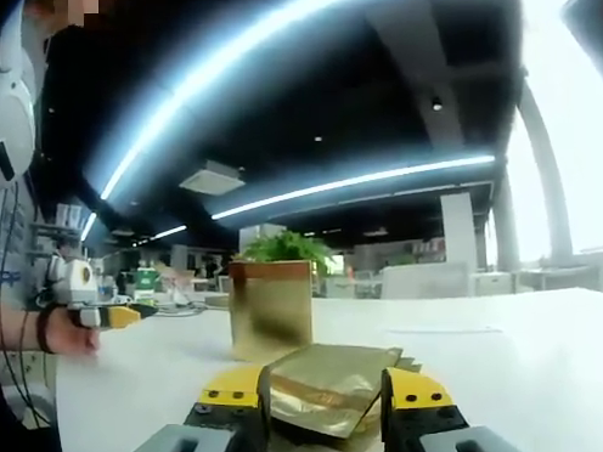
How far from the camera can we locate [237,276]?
370mm

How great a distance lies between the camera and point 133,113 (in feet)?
8.136

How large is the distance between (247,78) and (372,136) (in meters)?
1.833

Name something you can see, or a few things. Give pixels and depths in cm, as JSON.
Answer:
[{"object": "leafy green plant", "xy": [287, 247], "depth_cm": 97.8}]

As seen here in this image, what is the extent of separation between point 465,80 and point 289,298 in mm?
3032

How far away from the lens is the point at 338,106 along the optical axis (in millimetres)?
2775

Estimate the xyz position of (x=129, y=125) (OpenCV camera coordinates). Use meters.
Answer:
(-2.306, -1.351, 2.661)

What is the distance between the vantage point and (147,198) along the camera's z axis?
4.625m

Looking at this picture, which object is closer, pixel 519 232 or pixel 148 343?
pixel 148 343

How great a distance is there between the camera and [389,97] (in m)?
2.566

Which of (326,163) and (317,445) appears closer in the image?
(317,445)

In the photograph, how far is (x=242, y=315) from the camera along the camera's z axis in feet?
1.205

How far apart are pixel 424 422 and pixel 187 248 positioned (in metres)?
6.311

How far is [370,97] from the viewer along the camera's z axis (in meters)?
2.606

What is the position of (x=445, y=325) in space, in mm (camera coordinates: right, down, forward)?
(317, 219, 477)

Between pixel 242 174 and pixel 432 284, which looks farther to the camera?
pixel 242 174

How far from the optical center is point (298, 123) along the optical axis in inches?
121.57

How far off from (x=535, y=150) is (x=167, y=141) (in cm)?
459.2
